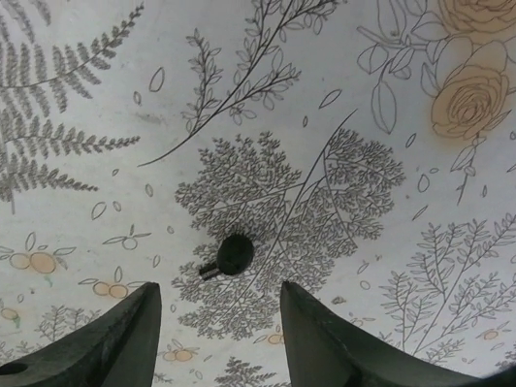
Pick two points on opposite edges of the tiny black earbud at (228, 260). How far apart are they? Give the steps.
Real size ~ 1.4 cm
Edges: (217, 251), (242, 272)
Apparent size = sqrt((242 - 217)**2 + (272 - 251)**2) = 33 px
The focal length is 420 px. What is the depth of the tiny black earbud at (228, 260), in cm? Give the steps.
Depth = focal length * real size / apparent size = 420 * 1.4 / 33 = 17.8 cm
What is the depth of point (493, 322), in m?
0.23
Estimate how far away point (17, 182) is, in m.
0.16
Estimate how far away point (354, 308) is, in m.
0.22
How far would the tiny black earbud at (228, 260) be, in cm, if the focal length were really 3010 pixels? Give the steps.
Depth = focal length * real size / apparent size = 3010 * 1.4 / 33 = 127.7 cm
